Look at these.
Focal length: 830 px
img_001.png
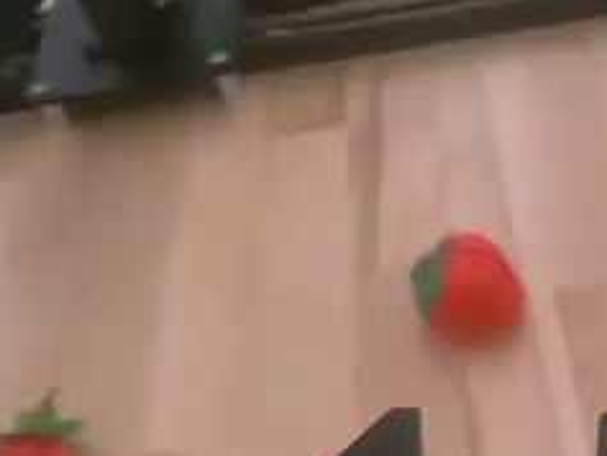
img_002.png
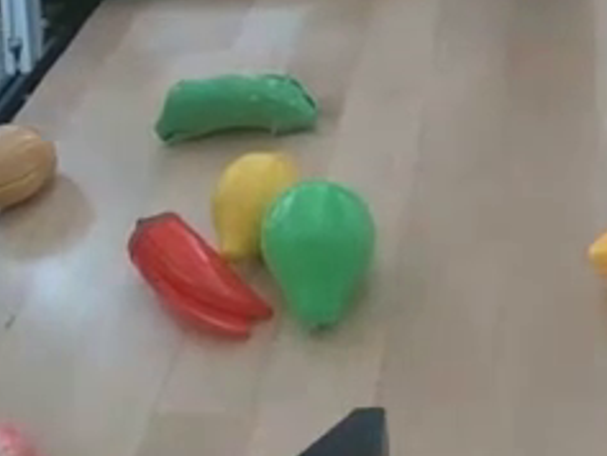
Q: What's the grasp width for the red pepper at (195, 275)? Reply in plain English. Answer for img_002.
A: It measures about 3.4 centimetres.
